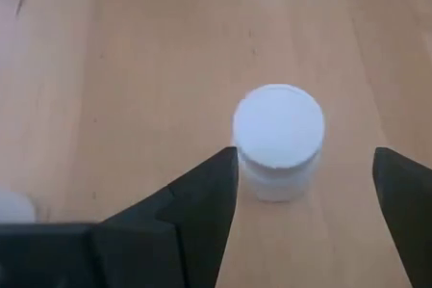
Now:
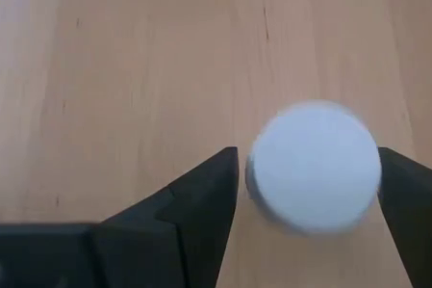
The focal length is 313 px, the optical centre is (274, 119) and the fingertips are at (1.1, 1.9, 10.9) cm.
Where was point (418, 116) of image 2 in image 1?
[385, 109]
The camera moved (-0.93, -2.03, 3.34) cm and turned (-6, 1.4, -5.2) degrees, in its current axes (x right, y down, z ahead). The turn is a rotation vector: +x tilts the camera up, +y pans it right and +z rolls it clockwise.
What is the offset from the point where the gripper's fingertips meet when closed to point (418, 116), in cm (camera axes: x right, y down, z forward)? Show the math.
Match in image 1: (385, 109)
Lens distortion: small
Without the rotation = (385, 109) rotated by (6, -1.4, 5.2) degrees = (379, 86)
Shift in x = 379 − 418 = -39 px
Pixels from centre = 379 − 274 = 105 px
Depth = (focal length × move right − pixels from centre × move ahead) ÷ shift = (313 × (-0.93) − 105 × 3.34) ÷ (-39) = (-291.09 − 350.7) ÷ (-39) = -641.79 ÷ (-39) = 16.5 cm
Right of the camera = (x − centre x) × depth ÷ focal length = (418 − 274) × 16.5 ÷ 313 = 7.6 cm
Down from the camera = (y − centre y) × depth ÷ focal length = (116 − 119) × 16.5 ÷ 313 = -0.2 cm
From the fingertips = (right, down, depth) − fingertips = (7.6, -0.2, 16.5) − (1.1, 1.9, 10.9) = (6.5, -2.1, 5.6) cm
Between the fingers? no
